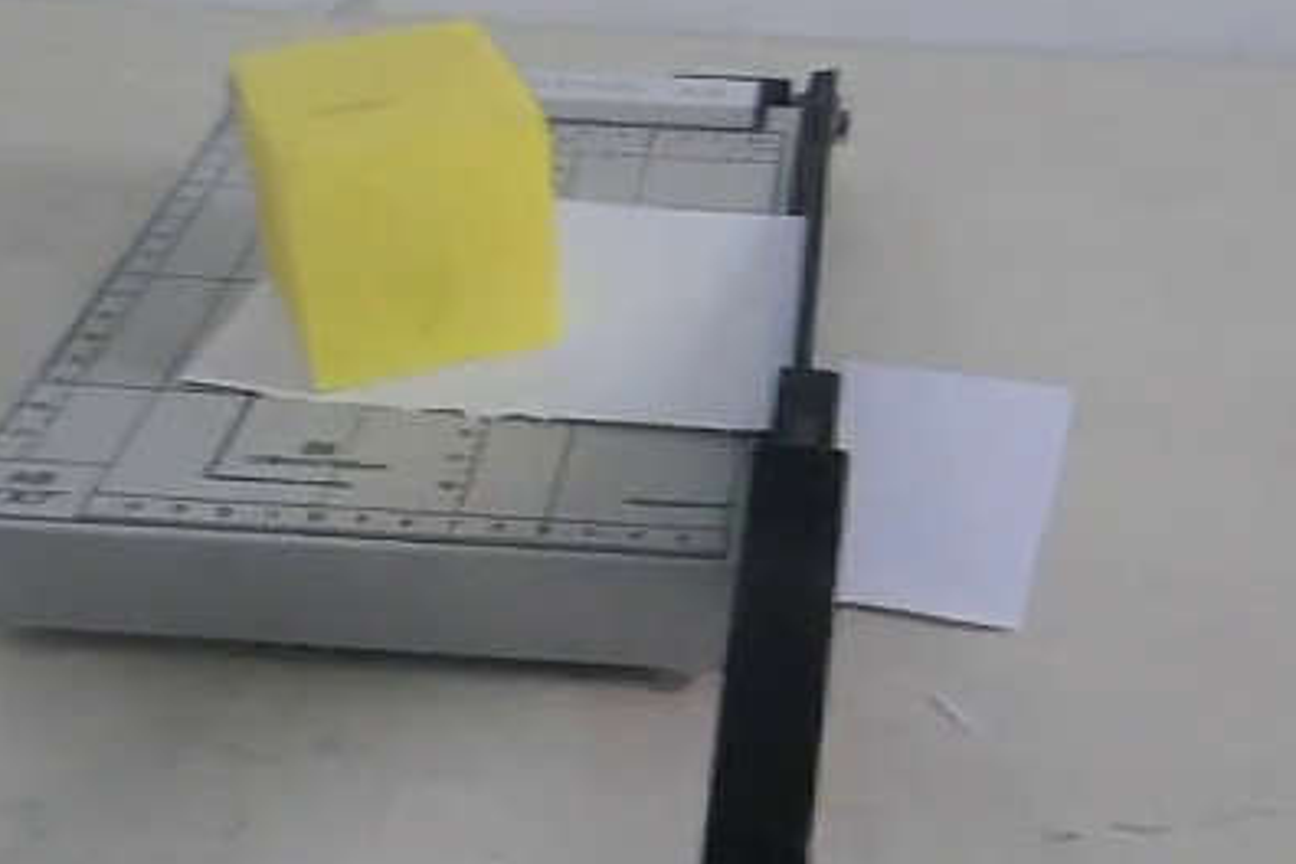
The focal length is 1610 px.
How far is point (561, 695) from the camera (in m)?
0.365
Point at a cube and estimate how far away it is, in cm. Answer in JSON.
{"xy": [400, 148], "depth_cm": 36.1}
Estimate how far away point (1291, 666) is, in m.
0.376
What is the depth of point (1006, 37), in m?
0.642
